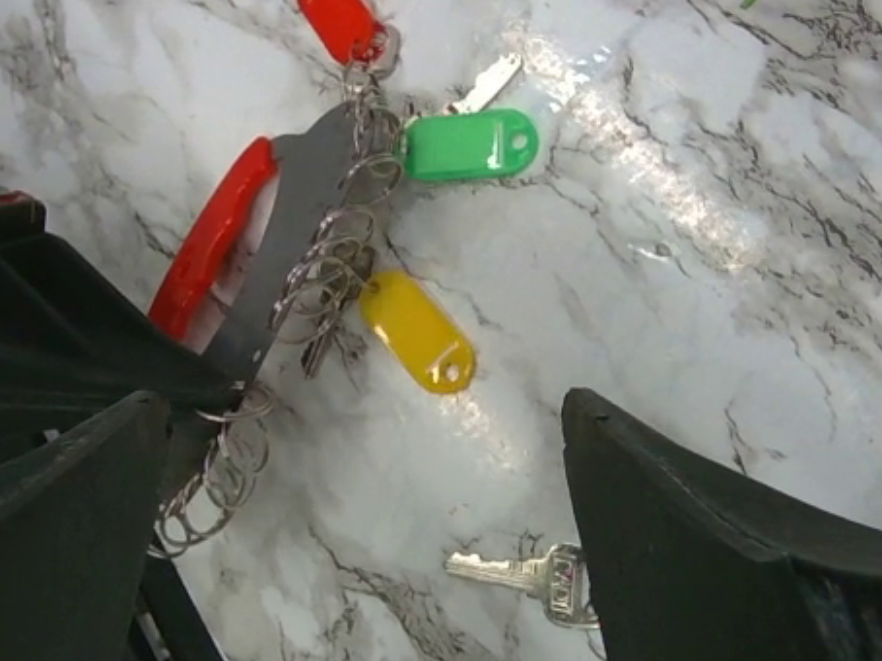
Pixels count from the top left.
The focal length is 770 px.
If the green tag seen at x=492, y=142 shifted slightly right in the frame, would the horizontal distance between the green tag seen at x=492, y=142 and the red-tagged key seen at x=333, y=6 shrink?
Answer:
no
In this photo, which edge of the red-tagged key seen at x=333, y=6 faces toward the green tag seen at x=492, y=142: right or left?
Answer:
right
